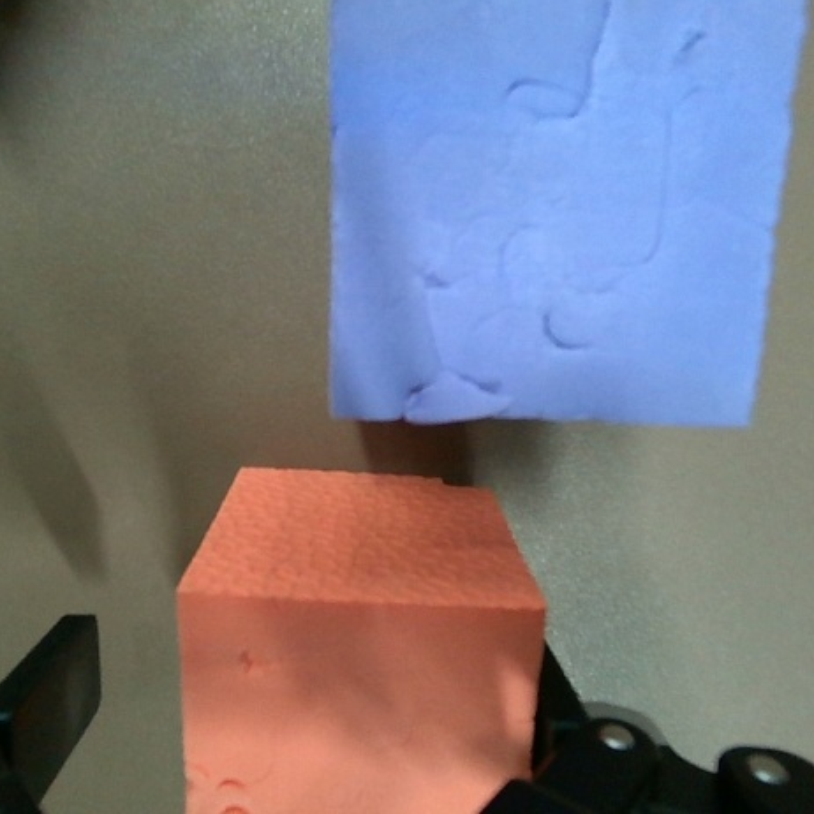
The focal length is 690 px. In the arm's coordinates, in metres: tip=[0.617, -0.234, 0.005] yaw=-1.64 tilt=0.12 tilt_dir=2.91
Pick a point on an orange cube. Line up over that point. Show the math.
Orange cube: at (360, 647)
Where the gripper would land: (304, 634)
Gap right in the image ≈ 0.015 m
Gap up in the image ≈ 0.032 m
Image right, in the arm's axes = (cos(yaw), sin(yaw)) = (cos(-1.64), sin(-1.64)) = (-0.069, -0.998)
Image up, in the arm's axes = (-sin(yaw), cos(yaw)) = (0.998, -0.069)
Move = gap right · image right + gap up · image up = 0.015 · (-0.069, -0.998) + 0.032 · (0.998, -0.069) = (0.031, -0.017) m
Target = tip + move = (0.617, -0.234) + (0.031, -0.017) = (0.648, -0.251) m
Length of the move = √(0.031² + (-0.017)²) = 0.035 m
Lined up before moving (within 0.02 m)? 0.035 ≥ 0.02, so no
